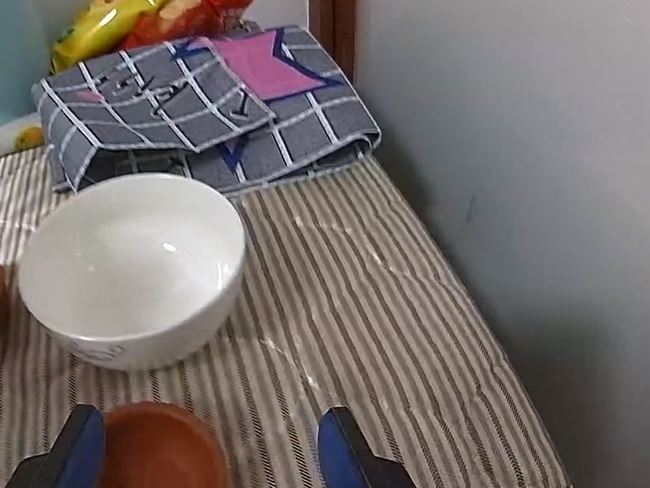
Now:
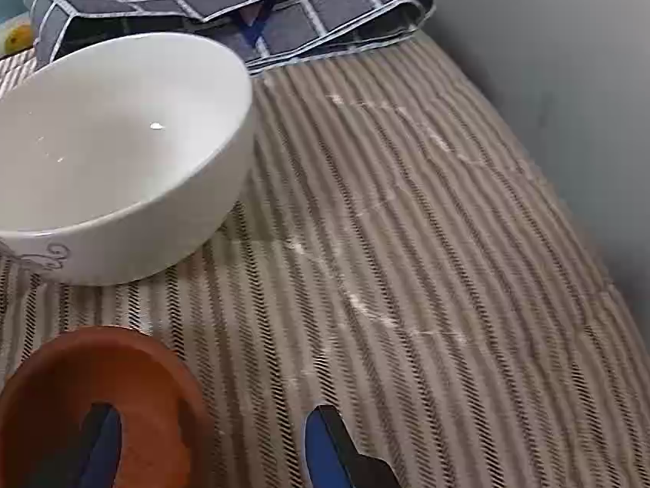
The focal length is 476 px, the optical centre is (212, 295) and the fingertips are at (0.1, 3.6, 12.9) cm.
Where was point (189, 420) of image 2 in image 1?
[206, 465]
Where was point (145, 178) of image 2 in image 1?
[171, 299]
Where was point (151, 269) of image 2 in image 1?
[170, 360]
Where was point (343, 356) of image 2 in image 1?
[304, 419]
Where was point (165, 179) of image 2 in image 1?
[190, 302]
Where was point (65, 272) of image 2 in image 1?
[112, 362]
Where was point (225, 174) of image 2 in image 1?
[228, 297]
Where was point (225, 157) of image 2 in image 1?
[230, 287]
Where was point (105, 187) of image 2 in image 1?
[142, 303]
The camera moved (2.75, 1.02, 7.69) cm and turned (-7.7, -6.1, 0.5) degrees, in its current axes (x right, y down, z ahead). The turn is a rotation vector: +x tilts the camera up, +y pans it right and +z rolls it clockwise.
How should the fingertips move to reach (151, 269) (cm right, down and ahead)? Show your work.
Match in image 1: (170, 360)
Lens distortion: small
With the camera's turn undone = (170, 360) rotated by (7.7, 6.1, -0.5) degrees = (221, 296)
Disparity in x = 221 - 151 = 70 px
Pixels from centre = 221 - 212 = 9 px
Depth = (focal length * move right - pixels from centre * move ahead) / disparity = (476 * 2.75 - 9 * 7.69) / 70 = (1309 - 69.21) / 70 = 1239.79 / 70 = 17.7 cm
Right of the camera = (x - centre x) * depth / focal length = (151 - 212) * 17.7 / 476 = -2.3 cm
Down from the camera = (y - centre y) * depth / focal length = (269 - 295) * 17.7 / 476 = -1.0 cm
Offset = (right, down, depth) - fingertips = (-2.3, -1.0, 17.7) - (0.1, 3.6, 12.9) = (-2.4, -4.6, 4.8) cm
Between the fingers? no
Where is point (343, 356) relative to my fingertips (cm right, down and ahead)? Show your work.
Match in image 1: (304, 419)
Lens distortion: small
With the camera's turn undone = (304, 419) rotated by (7.7, 6.1, -0.5) degrees = (356, 354)
Disparity in x = 356 - 343 = 13 px
Pixels from centre = 356 - 212 = 144 px
Depth = (focal length * move right - pixels from centre * move ahead) / disparity = (476 * 2.75 - 144 * 7.69) / 13 = (1309 - 1107.36) / 13 = 201.64 / 13 = 15.5 cm
Right of the camera ≈ 4.4 cm
Down from the camera ≈ 2.1 cm
Offset = (right, down, depth) - fingertips = (4.4, 2.1, 15.5) - (0.1, 3.6, 12.9) = (4.3, -1.5, 2.6) cm
Between the fingers? no
